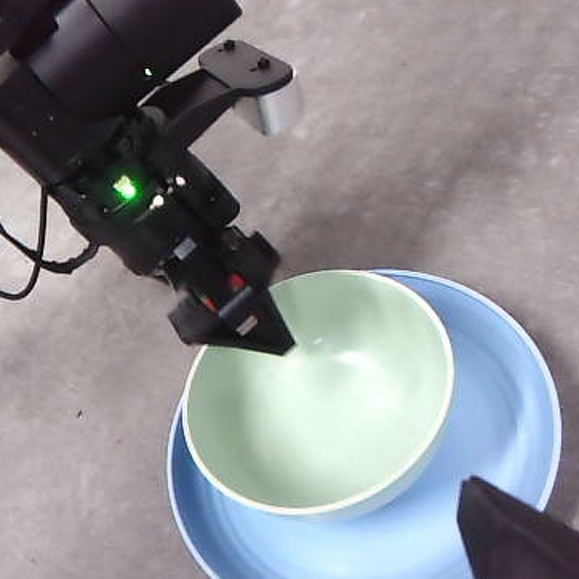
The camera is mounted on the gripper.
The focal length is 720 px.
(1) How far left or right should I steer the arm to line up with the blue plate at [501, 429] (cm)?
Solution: right by 15.0
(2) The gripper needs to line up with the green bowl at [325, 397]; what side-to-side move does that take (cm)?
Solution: right by 7.3
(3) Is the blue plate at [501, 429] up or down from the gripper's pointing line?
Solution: down
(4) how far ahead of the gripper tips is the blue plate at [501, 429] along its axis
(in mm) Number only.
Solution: 207
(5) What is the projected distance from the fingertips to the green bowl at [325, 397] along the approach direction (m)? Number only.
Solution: 0.253
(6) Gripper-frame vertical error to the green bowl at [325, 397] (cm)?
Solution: down by 10.7
